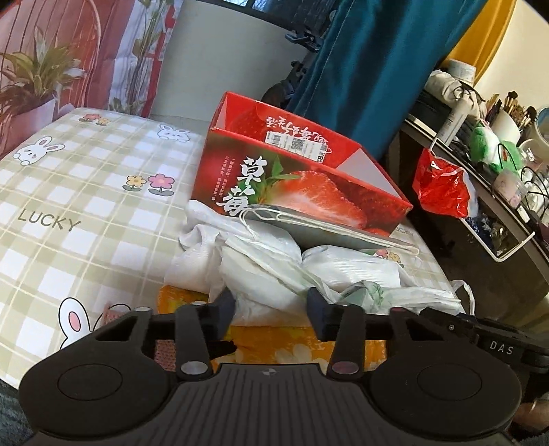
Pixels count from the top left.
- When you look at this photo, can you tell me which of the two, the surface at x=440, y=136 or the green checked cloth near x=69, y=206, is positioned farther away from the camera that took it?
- The surface at x=440, y=136
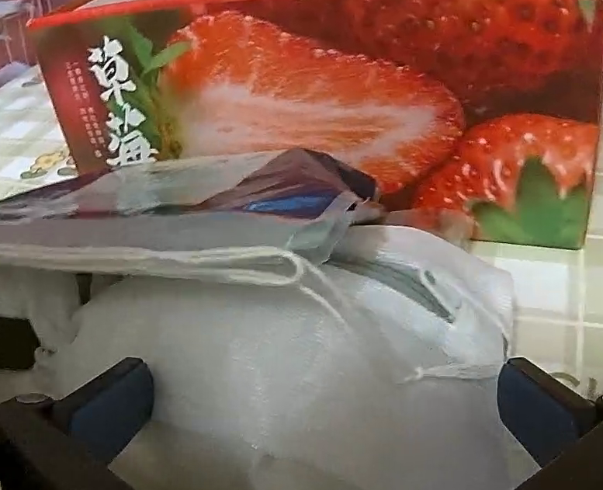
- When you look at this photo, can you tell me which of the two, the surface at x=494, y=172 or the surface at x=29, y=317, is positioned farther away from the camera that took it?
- The surface at x=494, y=172
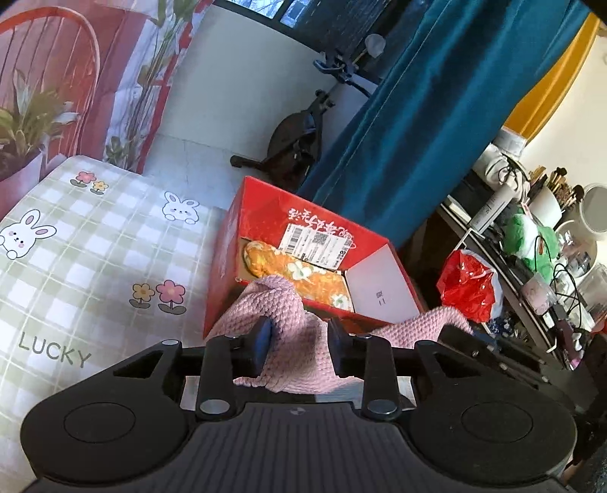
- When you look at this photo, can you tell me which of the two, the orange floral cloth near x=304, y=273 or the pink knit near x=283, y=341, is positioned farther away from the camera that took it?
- The orange floral cloth
